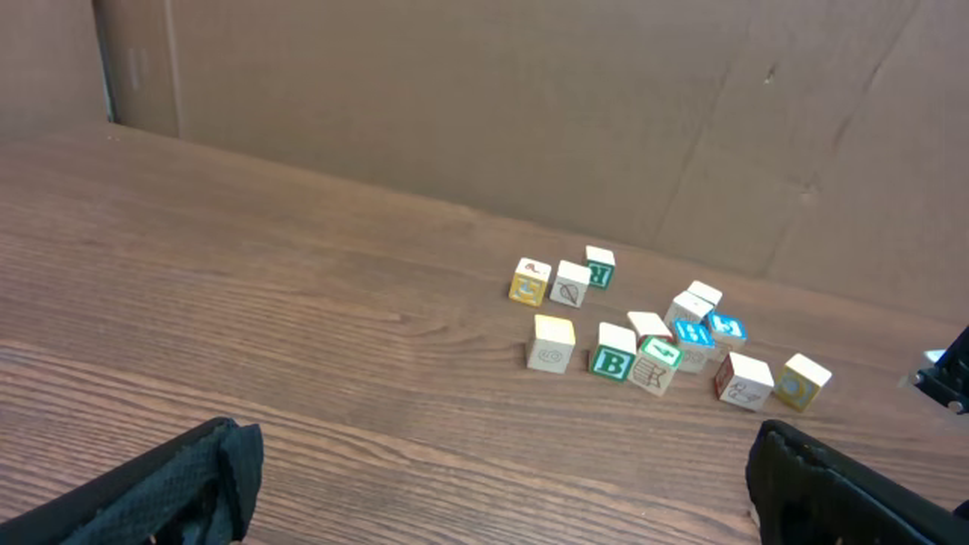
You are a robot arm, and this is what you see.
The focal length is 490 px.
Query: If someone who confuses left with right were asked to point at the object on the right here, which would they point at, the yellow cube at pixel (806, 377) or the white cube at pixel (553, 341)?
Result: The white cube.
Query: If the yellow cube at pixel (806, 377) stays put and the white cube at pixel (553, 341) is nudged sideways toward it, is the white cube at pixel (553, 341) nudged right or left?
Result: Right.
